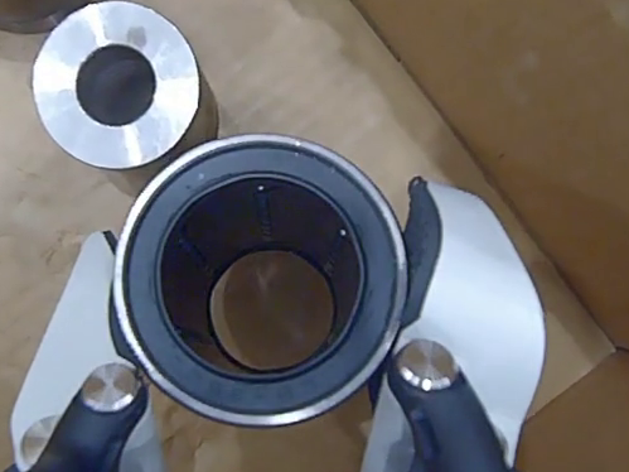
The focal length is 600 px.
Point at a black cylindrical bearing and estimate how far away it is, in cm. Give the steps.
Position in the image: (235, 197)
Edge pixels: (115, 280), (406, 280)
Size in pixels = 406 - 115 = 291 px
Physical size ≈ 4.8 cm
Distance from the camera = focal length * physical size / size in pixels = 600 * 4.8 / 291 = 9.9 cm
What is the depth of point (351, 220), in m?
0.10
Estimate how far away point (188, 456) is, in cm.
18.6
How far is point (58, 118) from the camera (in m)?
0.14
